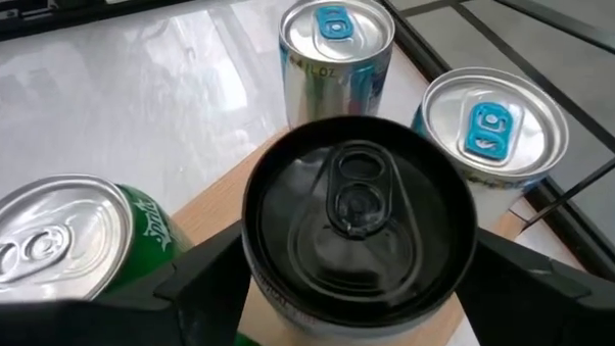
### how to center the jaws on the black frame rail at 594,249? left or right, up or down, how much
Right 22.0 cm, then down 9.2 cm.

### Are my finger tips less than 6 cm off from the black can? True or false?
True.

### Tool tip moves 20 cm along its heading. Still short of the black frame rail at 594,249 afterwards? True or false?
False.

